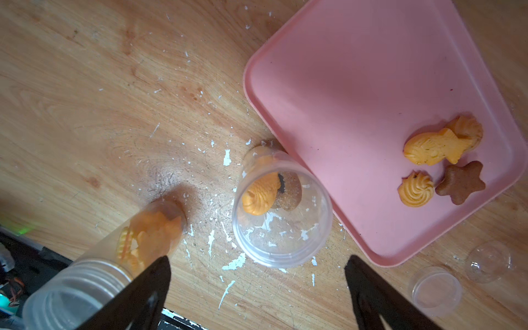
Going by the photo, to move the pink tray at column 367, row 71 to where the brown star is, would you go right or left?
right
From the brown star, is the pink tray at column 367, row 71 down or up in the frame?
up
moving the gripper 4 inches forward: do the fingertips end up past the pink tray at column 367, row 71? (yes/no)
no
